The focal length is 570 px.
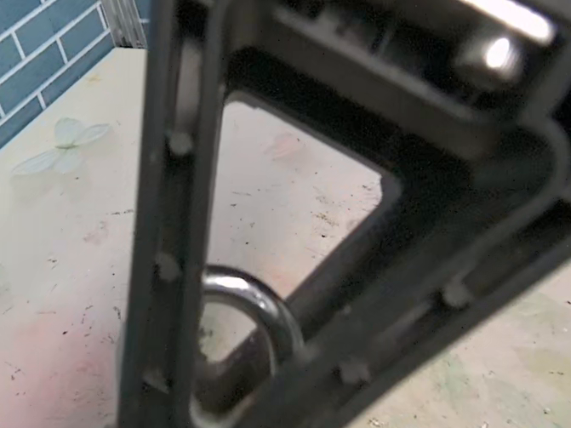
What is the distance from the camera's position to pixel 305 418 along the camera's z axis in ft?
0.256

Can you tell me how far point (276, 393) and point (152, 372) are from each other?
17mm

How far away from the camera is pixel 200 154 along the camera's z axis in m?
0.068

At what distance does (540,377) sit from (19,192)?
1.604 ft

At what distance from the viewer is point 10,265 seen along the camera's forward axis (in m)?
0.494

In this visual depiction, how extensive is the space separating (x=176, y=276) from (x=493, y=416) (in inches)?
12.68

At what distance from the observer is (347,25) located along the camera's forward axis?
6.7 cm

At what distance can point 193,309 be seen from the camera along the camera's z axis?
2.89 inches

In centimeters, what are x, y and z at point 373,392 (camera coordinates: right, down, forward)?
(1.0, 2.1, 7.5)

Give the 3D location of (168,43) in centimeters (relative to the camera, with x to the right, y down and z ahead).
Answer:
(-1.4, -1.8, 6.3)

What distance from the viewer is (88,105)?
2.219 feet

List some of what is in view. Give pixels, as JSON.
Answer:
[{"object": "steel shackle", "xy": [242, 297]}]

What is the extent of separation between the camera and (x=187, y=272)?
0.237 feet

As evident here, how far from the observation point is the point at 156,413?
0.078 m
